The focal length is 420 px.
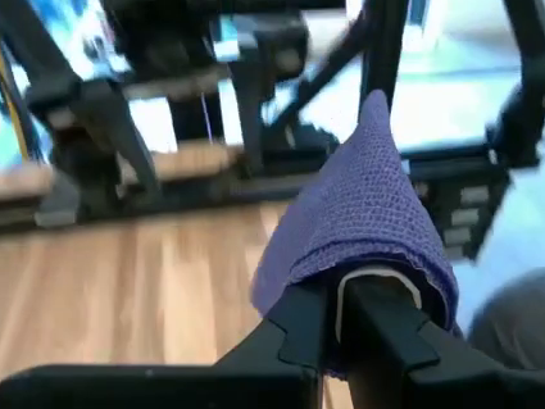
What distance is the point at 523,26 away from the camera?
1.724 ft

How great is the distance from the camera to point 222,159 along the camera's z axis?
2.150 ft

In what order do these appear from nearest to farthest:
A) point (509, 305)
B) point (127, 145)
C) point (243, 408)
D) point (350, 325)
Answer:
point (243, 408)
point (350, 325)
point (127, 145)
point (509, 305)

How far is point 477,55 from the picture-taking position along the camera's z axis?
105.10 inches

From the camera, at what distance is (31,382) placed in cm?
3.5

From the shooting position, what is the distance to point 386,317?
7.3 cm

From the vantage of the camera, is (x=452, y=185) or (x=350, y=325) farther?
(x=452, y=185)

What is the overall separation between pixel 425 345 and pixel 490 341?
0.65 meters

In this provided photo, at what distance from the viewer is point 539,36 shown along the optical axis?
1.706 ft

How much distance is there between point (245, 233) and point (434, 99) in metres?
2.00

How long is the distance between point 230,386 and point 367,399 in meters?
0.05

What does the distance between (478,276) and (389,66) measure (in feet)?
3.48

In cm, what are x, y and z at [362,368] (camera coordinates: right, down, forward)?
(1.7, 3.1, 7.6)

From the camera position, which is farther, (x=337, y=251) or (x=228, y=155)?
(x=228, y=155)

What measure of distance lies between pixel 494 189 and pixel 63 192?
62.0cm

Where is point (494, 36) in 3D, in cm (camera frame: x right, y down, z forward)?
(157.4, -119.2, 291.1)

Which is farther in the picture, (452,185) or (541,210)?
(541,210)

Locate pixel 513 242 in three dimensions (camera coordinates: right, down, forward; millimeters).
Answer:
(838, 134, 1411)

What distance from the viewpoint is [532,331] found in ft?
1.91

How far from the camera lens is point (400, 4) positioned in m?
0.43

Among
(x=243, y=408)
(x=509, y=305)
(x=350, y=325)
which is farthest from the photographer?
(x=509, y=305)

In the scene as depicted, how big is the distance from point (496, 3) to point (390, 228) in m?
3.29

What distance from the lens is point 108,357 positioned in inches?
16.00
